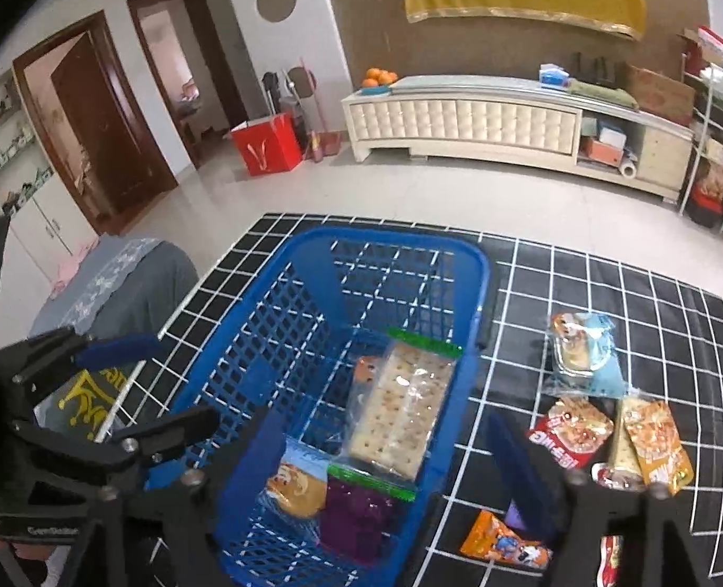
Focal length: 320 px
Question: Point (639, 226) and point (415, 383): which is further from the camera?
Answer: point (639, 226)

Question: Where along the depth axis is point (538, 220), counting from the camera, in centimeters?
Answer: approximately 108.8 cm

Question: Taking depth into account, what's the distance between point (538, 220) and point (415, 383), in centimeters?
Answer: approximately 110.9 cm

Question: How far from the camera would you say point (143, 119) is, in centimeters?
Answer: approximately 203.0 cm

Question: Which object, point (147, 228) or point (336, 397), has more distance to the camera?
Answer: point (147, 228)

